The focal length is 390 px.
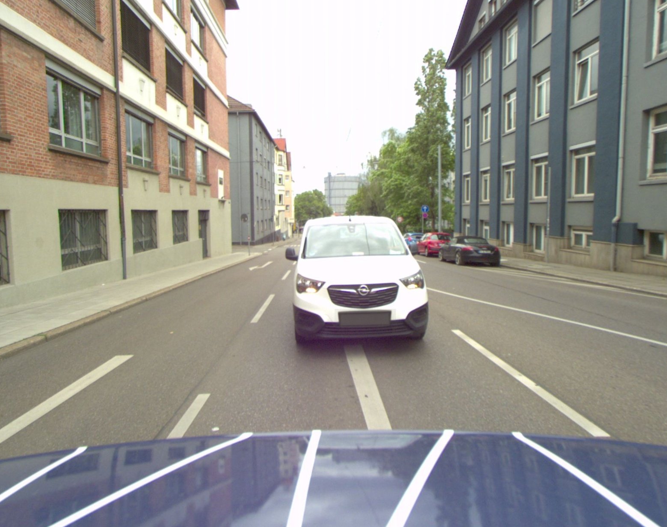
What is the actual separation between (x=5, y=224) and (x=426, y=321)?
8.62 m

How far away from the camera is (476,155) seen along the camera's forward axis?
2550cm

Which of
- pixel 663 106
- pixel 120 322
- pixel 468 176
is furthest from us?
pixel 468 176

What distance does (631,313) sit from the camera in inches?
326

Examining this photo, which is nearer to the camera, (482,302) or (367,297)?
(367,297)

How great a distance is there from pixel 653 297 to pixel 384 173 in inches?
2078

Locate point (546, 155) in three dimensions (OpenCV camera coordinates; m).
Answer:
(9.69, -5.01, 18.06)

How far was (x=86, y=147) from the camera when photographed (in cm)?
1077

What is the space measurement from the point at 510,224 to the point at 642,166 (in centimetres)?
955

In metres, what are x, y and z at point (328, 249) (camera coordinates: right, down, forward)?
(-0.12, -0.26, 7.11)

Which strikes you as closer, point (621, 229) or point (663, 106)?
point (663, 106)

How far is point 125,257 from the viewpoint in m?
12.7

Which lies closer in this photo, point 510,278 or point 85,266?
point 85,266

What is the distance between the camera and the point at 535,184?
1932cm

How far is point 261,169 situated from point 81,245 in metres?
34.7

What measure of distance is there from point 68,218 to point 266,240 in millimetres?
38218

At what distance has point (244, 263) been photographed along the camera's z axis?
22.0 metres

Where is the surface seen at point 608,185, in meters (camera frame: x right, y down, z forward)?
(9.73, -2.82, 14.20)

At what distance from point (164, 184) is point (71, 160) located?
20.3 feet

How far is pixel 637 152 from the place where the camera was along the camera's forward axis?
13.0 metres

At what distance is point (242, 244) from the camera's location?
40.0 metres

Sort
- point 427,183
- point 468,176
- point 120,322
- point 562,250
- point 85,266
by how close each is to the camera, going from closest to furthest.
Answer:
point 120,322
point 85,266
point 562,250
point 468,176
point 427,183

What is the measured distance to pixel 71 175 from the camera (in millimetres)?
9870
